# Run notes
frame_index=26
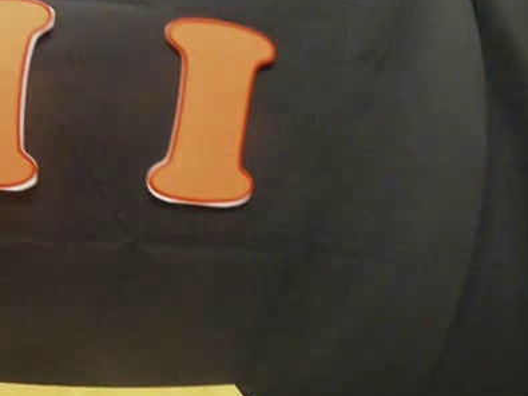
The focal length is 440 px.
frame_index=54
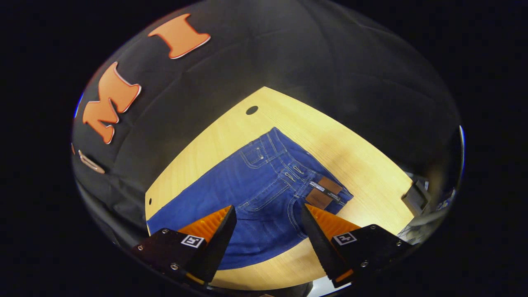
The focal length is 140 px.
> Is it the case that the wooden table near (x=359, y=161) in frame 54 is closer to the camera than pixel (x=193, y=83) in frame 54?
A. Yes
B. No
A.
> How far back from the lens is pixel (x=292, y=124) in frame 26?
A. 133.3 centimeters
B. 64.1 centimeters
B.
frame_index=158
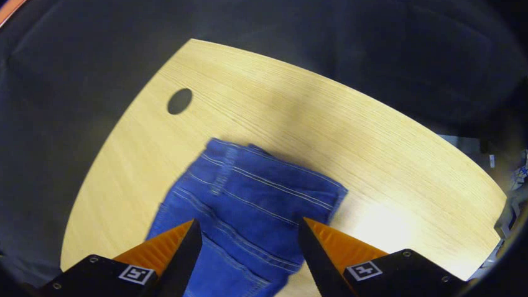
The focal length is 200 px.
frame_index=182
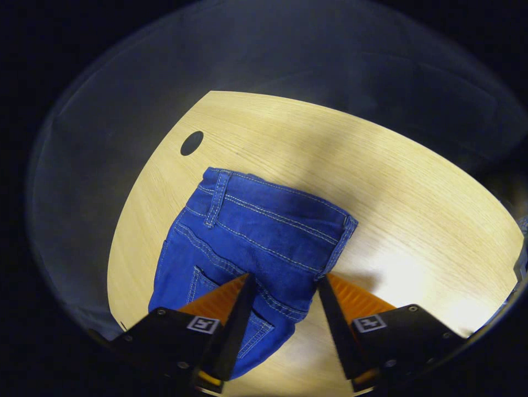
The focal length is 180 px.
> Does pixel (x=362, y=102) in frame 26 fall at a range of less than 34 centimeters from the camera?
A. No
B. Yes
A.
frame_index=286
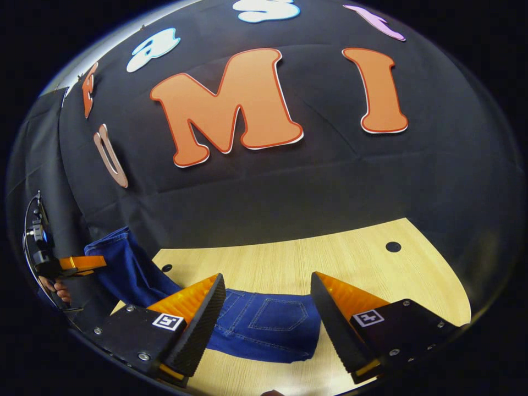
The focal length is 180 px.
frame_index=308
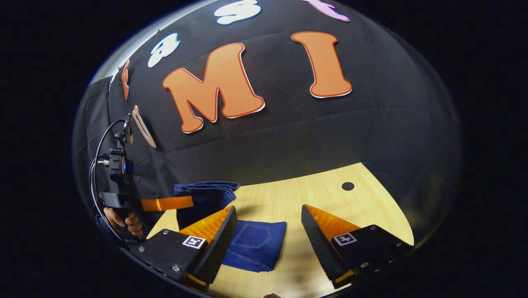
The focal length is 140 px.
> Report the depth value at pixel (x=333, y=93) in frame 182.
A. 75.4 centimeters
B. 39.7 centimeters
B.
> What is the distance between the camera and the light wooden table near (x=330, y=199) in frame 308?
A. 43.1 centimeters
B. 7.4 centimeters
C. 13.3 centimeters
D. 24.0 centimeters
A.
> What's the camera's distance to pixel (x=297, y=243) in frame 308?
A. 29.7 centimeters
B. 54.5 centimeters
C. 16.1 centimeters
A.
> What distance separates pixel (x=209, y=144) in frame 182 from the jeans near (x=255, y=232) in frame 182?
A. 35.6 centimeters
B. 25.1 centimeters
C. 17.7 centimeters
C.
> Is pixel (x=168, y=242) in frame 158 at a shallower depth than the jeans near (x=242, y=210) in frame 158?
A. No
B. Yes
B.
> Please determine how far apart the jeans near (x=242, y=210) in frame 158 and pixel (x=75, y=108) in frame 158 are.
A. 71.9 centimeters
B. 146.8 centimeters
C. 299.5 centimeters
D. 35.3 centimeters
D.
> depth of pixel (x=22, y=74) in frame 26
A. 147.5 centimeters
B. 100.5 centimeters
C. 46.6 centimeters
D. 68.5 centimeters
C.
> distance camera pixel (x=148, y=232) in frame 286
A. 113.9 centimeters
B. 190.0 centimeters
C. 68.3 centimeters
C.
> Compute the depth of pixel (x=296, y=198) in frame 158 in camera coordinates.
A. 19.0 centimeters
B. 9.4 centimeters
A.
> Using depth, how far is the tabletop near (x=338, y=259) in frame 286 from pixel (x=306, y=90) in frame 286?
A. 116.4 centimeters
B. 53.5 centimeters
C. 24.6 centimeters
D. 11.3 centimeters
B.
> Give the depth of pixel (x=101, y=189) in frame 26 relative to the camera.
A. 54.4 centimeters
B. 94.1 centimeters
A.
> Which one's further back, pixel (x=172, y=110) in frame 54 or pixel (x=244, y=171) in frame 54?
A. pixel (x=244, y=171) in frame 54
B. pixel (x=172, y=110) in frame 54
B.
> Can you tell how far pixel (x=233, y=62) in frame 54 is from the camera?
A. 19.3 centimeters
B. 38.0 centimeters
B.
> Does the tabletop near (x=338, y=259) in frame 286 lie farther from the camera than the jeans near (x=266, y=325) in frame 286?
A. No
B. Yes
B.
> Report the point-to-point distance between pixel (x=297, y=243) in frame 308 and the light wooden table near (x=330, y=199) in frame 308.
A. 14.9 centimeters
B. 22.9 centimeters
B.
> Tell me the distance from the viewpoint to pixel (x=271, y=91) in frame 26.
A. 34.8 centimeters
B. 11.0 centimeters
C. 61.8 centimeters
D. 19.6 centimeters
C.
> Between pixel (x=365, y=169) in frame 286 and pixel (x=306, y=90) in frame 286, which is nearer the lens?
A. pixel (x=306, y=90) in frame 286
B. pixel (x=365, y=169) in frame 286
A.
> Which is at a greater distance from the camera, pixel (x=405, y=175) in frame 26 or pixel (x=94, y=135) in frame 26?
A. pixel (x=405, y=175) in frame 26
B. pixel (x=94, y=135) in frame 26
A.
